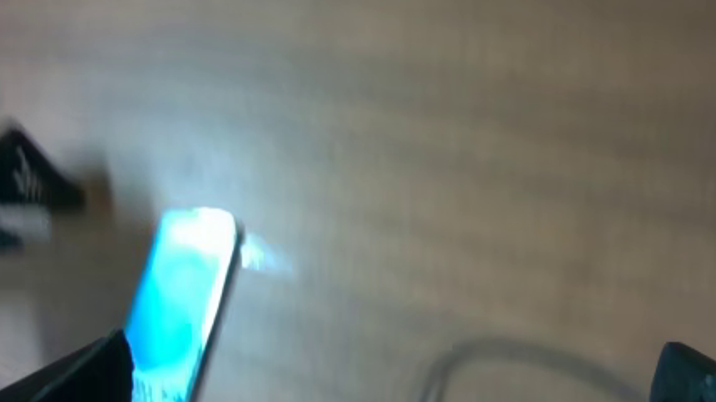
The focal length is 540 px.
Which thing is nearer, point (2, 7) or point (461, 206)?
point (461, 206)

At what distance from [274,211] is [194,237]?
0.068 meters

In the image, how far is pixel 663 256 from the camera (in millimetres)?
356

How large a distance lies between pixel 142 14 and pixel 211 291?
31.7 cm

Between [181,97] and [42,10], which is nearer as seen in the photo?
[181,97]

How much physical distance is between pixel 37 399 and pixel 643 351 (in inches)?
13.96

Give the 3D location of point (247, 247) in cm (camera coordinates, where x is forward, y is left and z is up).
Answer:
(43.7, 8.6, -3.6)

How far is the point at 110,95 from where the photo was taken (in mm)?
532

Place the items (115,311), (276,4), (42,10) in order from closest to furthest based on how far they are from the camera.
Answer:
(115,311) < (276,4) < (42,10)

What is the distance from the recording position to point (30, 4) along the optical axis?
0.613 metres

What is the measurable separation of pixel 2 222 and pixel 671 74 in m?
0.583

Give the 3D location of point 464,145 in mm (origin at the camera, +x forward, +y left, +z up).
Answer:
(422, -85, 44)

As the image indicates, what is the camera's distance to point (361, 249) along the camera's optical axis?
1.353 ft

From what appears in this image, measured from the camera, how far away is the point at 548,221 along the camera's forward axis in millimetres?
384

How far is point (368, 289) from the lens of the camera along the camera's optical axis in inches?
15.75

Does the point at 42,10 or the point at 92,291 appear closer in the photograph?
the point at 92,291

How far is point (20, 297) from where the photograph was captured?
47.2 cm

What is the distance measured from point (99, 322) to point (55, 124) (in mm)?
211

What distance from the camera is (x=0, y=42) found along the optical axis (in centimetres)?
60.0

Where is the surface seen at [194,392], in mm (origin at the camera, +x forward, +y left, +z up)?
(405, 117, -137)

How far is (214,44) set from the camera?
0.525 m

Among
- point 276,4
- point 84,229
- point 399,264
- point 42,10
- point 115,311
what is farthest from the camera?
point 42,10

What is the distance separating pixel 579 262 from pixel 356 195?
0.173 metres
